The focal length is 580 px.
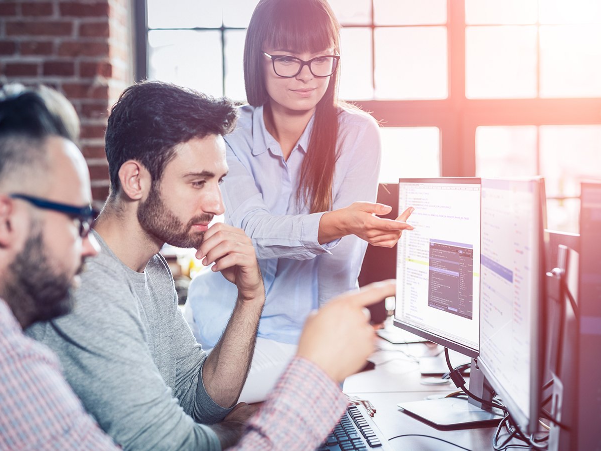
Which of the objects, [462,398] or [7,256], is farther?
[462,398]

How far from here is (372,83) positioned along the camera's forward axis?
9.76 ft

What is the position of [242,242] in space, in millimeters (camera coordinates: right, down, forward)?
(-136, 39, 1373)

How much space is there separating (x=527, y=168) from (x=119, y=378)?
8.65 ft

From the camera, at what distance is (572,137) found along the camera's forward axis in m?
3.02

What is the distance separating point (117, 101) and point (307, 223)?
556 millimetres

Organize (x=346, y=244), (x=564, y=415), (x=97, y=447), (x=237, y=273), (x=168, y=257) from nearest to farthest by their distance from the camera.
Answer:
1. (x=97, y=447)
2. (x=564, y=415)
3. (x=237, y=273)
4. (x=346, y=244)
5. (x=168, y=257)

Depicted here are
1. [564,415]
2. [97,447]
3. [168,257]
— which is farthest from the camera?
[168,257]

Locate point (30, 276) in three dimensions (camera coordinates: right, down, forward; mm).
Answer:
(-354, 67, 766)

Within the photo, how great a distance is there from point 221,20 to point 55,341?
227cm

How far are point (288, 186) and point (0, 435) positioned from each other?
125 cm

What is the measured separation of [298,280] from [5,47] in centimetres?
165

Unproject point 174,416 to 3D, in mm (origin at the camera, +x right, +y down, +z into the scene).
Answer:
(-214, 323, 990)

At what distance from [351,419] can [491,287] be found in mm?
405

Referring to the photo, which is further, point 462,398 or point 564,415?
point 462,398

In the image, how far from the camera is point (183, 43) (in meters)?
2.92

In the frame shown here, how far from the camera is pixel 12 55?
96.1 inches

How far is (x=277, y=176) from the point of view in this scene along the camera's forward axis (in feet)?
5.91

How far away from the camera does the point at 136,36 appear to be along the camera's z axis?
9.43 feet

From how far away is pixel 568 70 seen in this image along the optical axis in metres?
2.98

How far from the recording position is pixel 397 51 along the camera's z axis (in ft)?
9.78

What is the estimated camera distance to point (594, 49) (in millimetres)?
2969

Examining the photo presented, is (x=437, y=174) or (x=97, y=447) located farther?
(x=437, y=174)
